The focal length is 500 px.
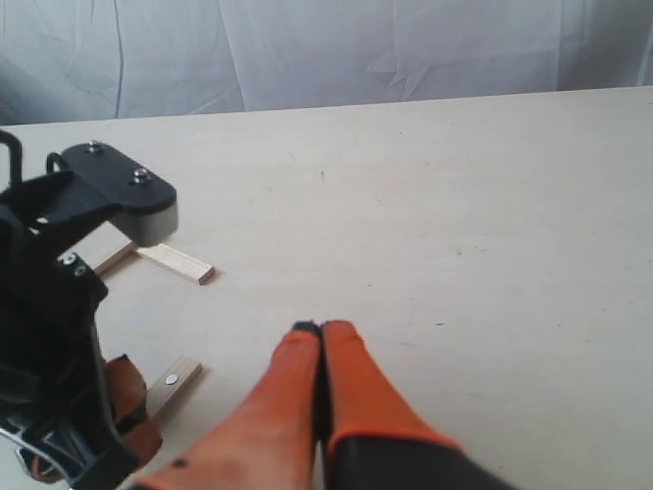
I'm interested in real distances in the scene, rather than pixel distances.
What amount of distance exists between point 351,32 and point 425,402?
0.567 m

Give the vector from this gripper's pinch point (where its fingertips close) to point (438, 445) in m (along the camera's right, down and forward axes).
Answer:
(0.016, -0.001, -0.050)

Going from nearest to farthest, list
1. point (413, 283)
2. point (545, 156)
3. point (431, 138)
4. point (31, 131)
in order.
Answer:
point (413, 283) → point (545, 156) → point (431, 138) → point (31, 131)

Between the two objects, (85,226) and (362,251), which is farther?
(362,251)

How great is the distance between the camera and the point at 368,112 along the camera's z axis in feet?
2.109

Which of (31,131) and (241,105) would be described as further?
(241,105)

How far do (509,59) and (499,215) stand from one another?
1.228ft

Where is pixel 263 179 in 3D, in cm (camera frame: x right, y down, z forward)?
(-6.5, -4.7, 53.4)

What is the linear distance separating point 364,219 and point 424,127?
7.69 inches

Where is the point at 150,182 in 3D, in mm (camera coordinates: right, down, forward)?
(-78, -18, 224)

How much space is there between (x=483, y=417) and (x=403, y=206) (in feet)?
0.714

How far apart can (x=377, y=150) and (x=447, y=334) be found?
272mm

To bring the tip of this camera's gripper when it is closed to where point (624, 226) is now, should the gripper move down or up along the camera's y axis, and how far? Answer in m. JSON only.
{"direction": "up", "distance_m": 0.030}

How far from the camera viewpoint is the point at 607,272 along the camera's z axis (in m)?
0.371

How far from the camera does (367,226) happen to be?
17.58 inches

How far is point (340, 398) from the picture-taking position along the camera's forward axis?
3.30 inches

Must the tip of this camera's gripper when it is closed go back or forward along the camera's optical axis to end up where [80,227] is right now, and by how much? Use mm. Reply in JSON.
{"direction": "forward", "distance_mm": 81}

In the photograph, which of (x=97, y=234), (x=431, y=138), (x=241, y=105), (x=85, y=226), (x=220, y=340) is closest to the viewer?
(x=85, y=226)

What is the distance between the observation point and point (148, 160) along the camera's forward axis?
59.8 centimetres

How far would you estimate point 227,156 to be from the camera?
584 millimetres

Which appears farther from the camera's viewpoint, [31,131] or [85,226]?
[31,131]

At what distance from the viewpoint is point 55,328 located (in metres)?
0.198

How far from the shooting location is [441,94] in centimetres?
75.5

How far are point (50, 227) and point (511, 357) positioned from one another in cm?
26.8

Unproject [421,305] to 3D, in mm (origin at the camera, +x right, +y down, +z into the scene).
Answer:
(70, 59, 363)

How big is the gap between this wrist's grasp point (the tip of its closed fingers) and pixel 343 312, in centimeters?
24.7

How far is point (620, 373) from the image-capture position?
0.992 ft
